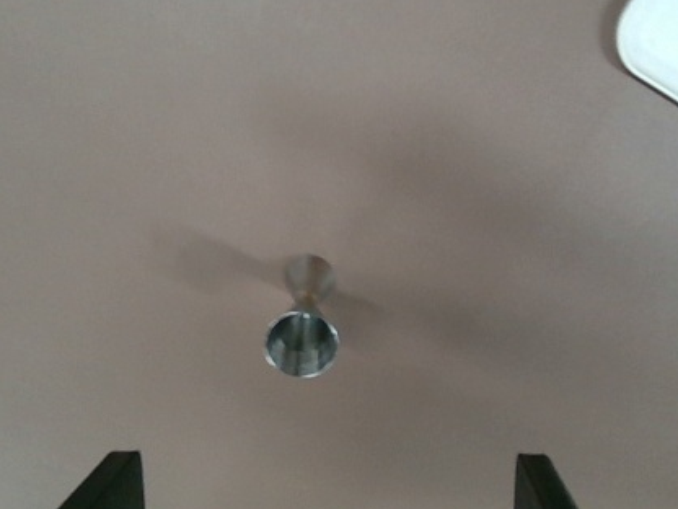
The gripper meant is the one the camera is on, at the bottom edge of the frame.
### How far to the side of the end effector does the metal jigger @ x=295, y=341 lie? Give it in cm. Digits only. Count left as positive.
3.8

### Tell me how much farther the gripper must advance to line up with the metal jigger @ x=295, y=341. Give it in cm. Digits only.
25.5

